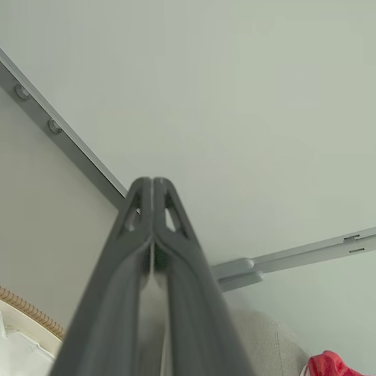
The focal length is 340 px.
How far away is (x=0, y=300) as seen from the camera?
1.206 feet

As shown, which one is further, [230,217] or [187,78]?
[230,217]

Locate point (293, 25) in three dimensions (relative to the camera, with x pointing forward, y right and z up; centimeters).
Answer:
(53.0, 16.5, 25.5)

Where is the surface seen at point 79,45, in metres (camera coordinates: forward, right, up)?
(0.562, -0.190, 0.254)

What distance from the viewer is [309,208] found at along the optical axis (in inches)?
31.46

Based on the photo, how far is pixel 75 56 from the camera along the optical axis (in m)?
0.577

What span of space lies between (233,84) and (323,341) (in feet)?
3.238

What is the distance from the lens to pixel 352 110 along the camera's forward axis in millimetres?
629

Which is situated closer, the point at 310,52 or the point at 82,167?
the point at 310,52

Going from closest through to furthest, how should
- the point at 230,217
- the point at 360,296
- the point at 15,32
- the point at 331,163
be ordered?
the point at 15,32, the point at 331,163, the point at 230,217, the point at 360,296

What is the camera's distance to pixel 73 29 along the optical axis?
0.544 m

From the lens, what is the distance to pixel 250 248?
2.979 feet

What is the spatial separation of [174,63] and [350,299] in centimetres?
84.8

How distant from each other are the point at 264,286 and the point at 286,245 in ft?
0.645

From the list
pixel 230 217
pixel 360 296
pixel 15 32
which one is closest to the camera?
pixel 15 32

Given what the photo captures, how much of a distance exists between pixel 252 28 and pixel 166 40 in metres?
0.140

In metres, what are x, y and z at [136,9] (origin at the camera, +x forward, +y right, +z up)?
(0.520, -0.081, 0.289)

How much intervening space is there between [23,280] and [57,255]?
0.095 metres

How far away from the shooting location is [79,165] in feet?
2.613

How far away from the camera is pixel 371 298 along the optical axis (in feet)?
3.319

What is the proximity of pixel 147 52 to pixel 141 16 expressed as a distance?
6.2cm

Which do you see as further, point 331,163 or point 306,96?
point 331,163

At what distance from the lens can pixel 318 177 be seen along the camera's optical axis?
29.09 inches
